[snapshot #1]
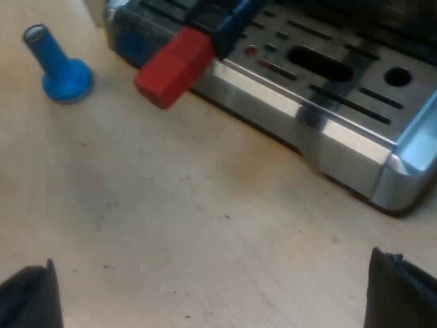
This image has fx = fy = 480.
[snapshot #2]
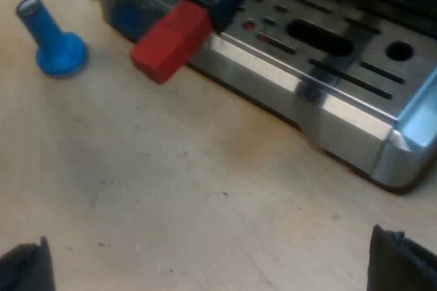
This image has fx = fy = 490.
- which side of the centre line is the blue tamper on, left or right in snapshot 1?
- left
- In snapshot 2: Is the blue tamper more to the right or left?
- left
